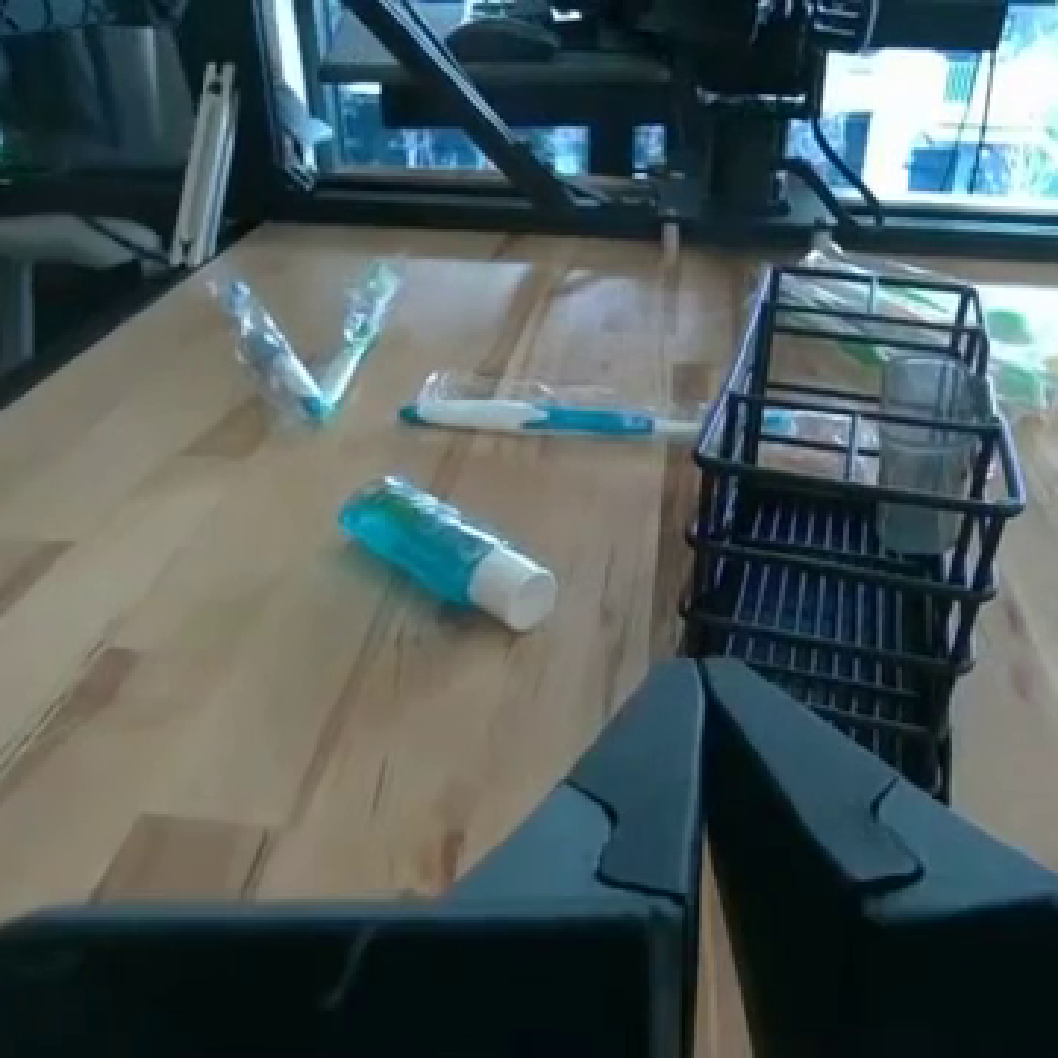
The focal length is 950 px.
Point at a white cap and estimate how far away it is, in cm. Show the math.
Location: (515, 586)
Opposite edges: (477, 564), (548, 612)
Apparent span = √((548 - 477)² + (612 - 564)²) = 86 px
True span ≈ 2.8 cm
Depth = focal length × true span / apparent span = 950 × 2.8 / 86 = 30.9 cm
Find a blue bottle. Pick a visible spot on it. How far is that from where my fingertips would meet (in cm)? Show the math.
Where the fingertips would meet: pixel (715, 688), depth ≈ 10.9 cm
Blue bottle: pixel (409, 527), depth ≈ 32.9 cm
Ahead = object depth - fingertip depth = 32.9 - 10.9 = 22.0 cm
Right of the fingertips ≈ -8.4 cm
Down from the fingertips ≈ -1.8 cm
Straight-line distance = √(ahead² + right² + down²) = √(22.0² + (-8.4)² + (-1.8)²) = 23.6 cm
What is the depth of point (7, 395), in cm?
43.7
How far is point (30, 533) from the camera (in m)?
0.343
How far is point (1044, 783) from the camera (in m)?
0.262
